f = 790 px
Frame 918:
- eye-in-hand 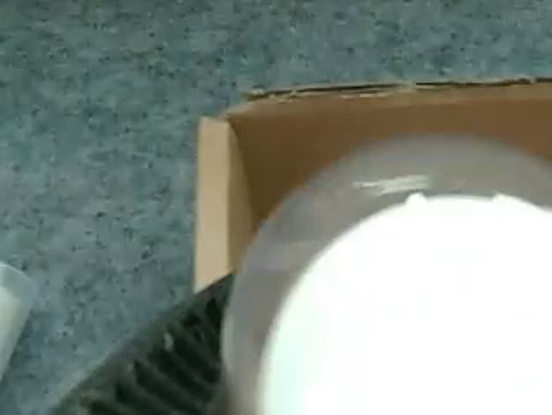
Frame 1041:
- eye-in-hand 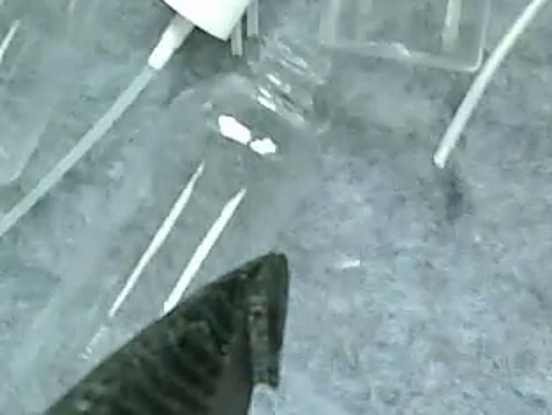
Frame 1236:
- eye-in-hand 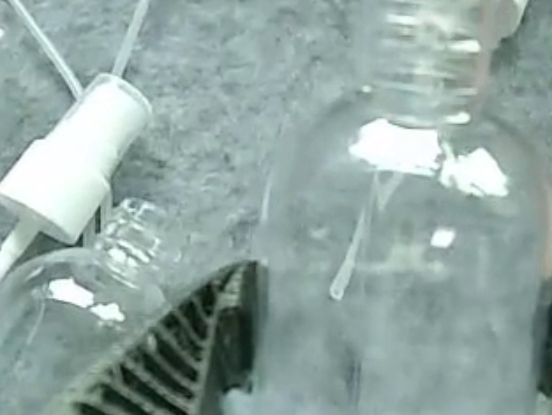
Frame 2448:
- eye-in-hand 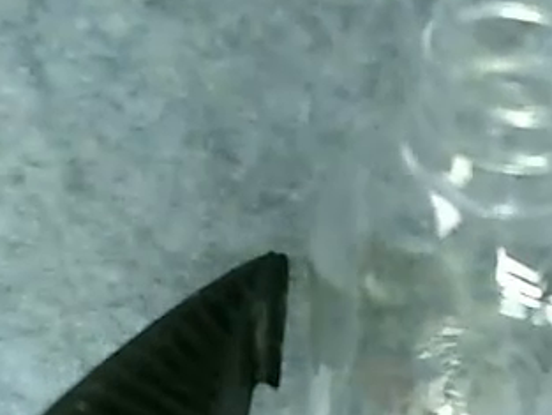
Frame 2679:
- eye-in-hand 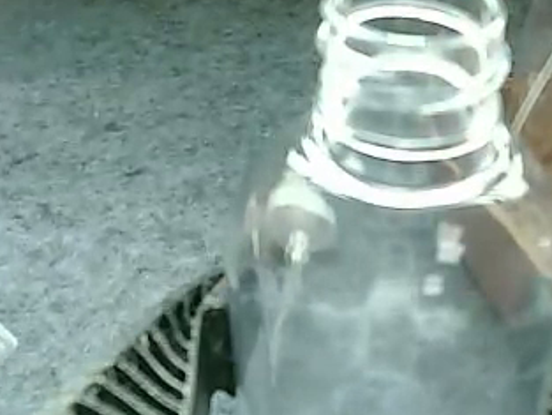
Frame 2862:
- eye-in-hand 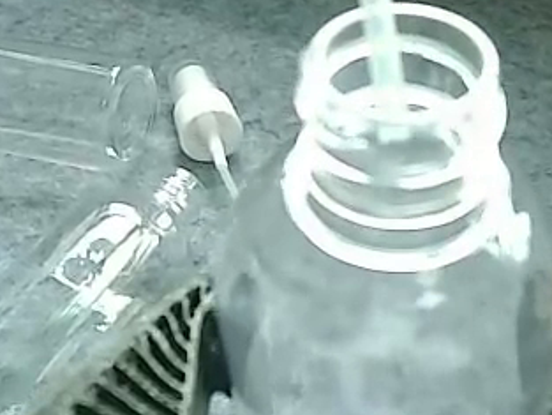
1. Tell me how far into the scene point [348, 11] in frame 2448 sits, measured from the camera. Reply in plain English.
The camera sees point [348, 11] in frame 2448 at a depth of 0.096 m.
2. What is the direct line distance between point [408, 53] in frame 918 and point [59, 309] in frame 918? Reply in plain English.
Point [408, 53] in frame 918 and point [59, 309] in frame 918 sit about 0.105 m from each other.
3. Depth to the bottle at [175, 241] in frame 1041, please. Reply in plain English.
The z-distance from the camera to the bottle at [175, 241] in frame 1041 is 0.236 m.
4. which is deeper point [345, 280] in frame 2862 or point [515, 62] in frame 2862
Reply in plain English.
Of point [345, 280] in frame 2862 and point [515, 62] in frame 2862, the more remote from the camera is point [515, 62] in frame 2862.
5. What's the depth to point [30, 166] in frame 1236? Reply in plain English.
The distance from the camera to point [30, 166] in frame 1236 is 0.201 m.
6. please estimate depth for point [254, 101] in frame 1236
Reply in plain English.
The depth of point [254, 101] in frame 1236 is 0.231 m.
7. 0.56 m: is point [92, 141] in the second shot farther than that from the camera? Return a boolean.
False
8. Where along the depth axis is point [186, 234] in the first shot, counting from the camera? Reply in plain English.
From where the picture was taken, point [186, 234] in the first shot is about 0.180 m away.
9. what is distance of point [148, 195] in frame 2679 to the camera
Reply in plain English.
Relative to the camera, point [148, 195] in frame 2679 sits at a depth of 0.286 m.
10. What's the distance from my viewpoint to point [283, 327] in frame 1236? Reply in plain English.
Point [283, 327] in frame 1236 appears at a camera distance of 0.119 m.
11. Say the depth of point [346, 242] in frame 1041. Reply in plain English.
Point [346, 242] in frame 1041 lies at roughly 0.232 m from the camera.
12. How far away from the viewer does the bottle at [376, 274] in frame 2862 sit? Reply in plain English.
The z-distance from the camera to the bottle at [376, 274] in frame 2862 is 0.097 m.
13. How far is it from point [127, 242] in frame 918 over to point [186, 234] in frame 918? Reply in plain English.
Between point [127, 242] in frame 918 and point [186, 234] in frame 918, the distance is 0.013 m.
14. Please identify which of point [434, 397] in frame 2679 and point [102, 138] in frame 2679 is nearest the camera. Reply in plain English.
The nearer to the camera, of point [434, 397] in frame 2679 and point [102, 138] in frame 2679, is point [434, 397] in frame 2679.
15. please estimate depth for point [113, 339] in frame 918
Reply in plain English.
The distance from the camera to point [113, 339] in frame 918 comes out to 0.168 m.
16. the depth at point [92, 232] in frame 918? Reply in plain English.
The distance from the camera to point [92, 232] in frame 918 is 0.181 m.
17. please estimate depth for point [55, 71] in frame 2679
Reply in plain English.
From the lens, point [55, 71] in frame 2679 is about 0.337 m away.
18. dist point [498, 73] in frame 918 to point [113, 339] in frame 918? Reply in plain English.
Measured in 3D, the distance from point [498, 73] in frame 918 to point [113, 339] in frame 918 is 0.114 m.
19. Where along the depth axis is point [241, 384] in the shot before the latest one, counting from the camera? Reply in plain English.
The depth at point [241, 384] in the shot before the latest one is 0.115 m.
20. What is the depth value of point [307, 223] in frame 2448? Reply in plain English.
The depth of point [307, 223] in frame 2448 is 0.124 m.
